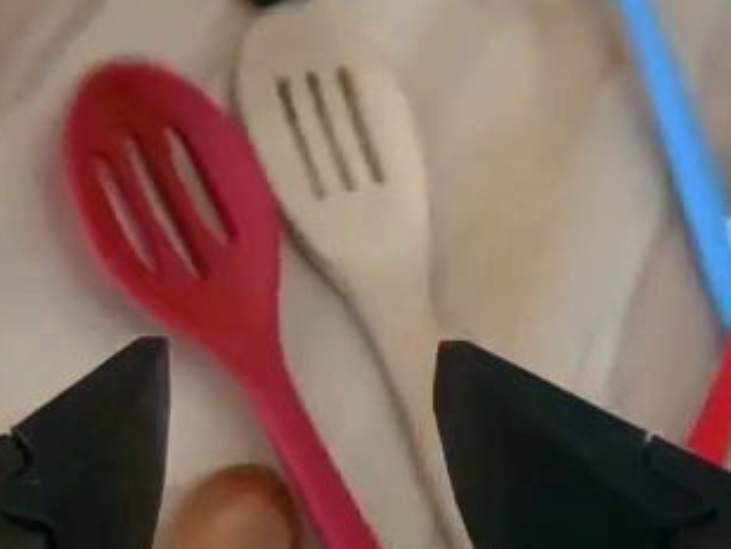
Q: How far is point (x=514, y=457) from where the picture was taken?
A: 8.7 cm, roughly.
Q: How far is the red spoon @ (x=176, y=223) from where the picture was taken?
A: 21.7 cm, roughly.
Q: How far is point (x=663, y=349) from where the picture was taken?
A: 31.8 cm, roughly.
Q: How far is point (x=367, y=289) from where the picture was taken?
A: 25.3 cm, roughly.
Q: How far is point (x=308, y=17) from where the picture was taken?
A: 26.4 cm, roughly.
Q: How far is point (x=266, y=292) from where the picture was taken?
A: 21.8 cm, roughly.
